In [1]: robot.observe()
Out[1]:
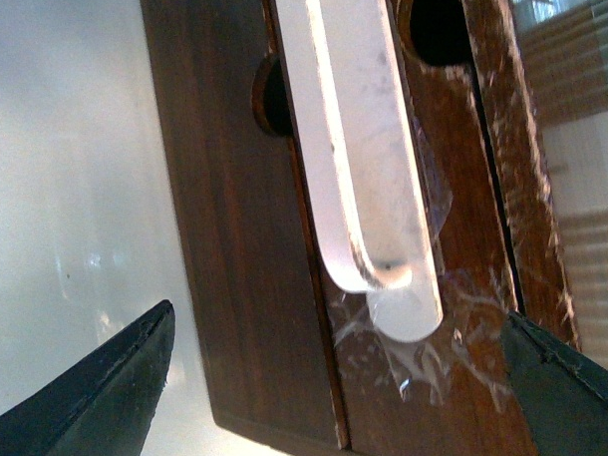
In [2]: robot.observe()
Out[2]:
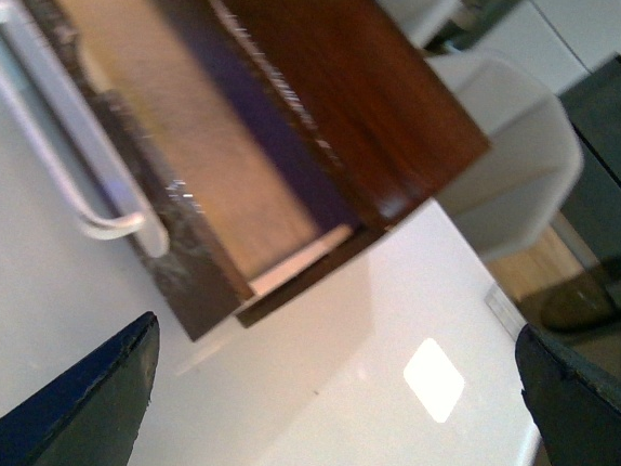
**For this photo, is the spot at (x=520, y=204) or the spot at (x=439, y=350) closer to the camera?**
the spot at (x=439, y=350)

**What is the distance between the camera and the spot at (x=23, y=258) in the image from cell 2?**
0.353 m

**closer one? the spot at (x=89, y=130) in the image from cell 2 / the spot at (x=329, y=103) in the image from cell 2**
the spot at (x=89, y=130) in the image from cell 2

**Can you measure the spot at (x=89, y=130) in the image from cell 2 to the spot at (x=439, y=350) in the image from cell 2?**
0.528 m

